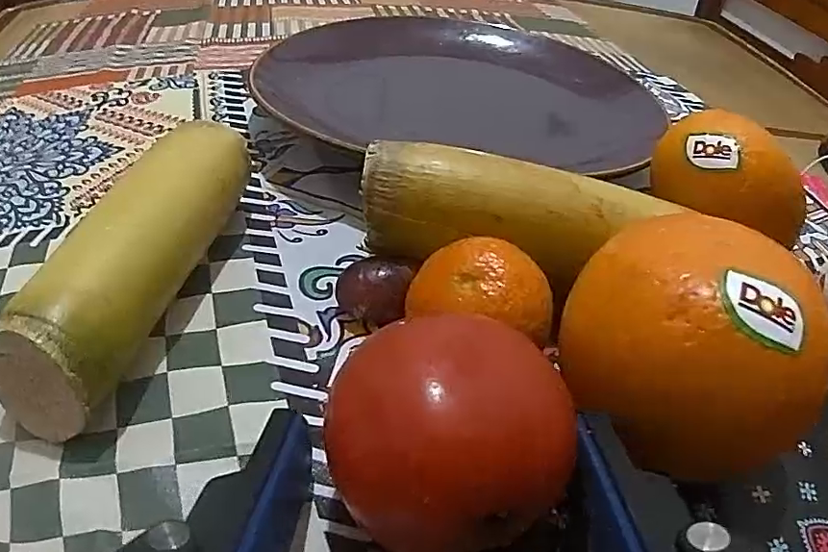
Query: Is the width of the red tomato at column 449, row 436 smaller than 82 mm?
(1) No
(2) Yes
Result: 2
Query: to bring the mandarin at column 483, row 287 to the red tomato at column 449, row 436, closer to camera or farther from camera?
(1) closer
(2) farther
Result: 1
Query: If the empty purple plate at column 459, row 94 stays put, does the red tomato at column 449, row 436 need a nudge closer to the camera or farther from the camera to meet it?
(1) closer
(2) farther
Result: 2
